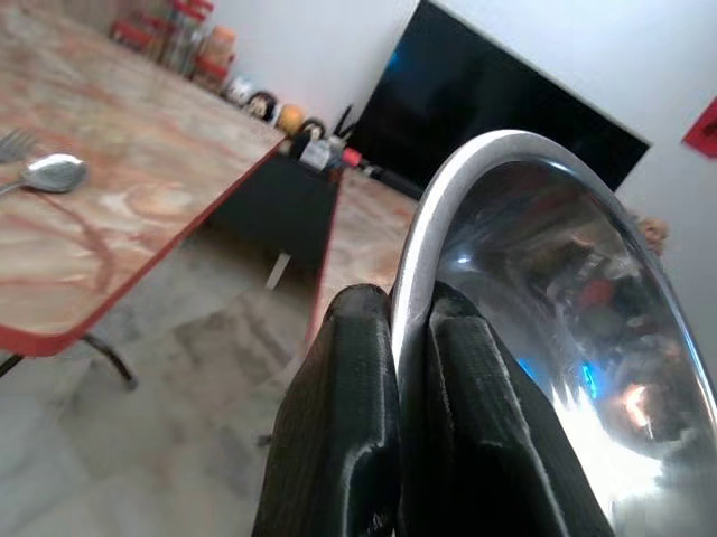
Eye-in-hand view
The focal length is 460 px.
Between point (17,281) and point (689,446), the lens is nearest to point (689,446).
Point (39,449) lies at roughly 91.3 cm from the camera.
Compared with point (595,269), point (103,276) is farther from the lens by 15.1 cm.
The camera sees point (59,141) at a depth of 46.0 cm.
